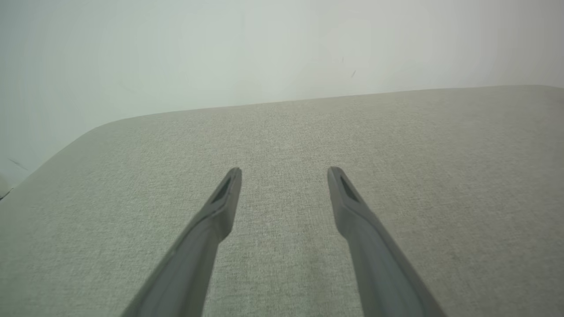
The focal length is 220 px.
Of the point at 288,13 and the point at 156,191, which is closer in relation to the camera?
the point at 156,191

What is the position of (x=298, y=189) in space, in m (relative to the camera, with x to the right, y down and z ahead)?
(0.016, 0.020, 0.208)

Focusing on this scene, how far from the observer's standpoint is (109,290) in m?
0.149

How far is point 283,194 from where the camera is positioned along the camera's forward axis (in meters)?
0.204

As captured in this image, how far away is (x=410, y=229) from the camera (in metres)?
0.171

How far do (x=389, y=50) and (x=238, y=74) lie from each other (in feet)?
1.298

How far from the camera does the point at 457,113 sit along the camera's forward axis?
0.989 ft

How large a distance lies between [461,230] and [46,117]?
886 mm

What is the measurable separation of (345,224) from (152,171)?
0.241 meters

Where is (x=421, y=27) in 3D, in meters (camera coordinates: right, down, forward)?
(0.349, -0.353, 0.515)

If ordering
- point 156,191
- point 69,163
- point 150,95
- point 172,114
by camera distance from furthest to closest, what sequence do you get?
point 150,95
point 172,114
point 69,163
point 156,191

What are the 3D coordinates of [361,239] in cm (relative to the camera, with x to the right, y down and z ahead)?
(2.7, 2.4, 7.2)

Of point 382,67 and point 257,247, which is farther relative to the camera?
point 382,67

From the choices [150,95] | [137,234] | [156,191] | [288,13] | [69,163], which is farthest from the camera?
[150,95]

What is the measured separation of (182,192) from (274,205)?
0.097m

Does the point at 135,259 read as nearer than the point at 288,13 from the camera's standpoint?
Yes

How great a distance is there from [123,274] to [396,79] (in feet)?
2.288

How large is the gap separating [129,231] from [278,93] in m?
0.493

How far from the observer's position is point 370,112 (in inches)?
12.84

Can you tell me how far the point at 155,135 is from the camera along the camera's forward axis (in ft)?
1.058

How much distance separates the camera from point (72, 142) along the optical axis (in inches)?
14.31

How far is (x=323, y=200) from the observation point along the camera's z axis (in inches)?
7.72

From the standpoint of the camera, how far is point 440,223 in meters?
0.172
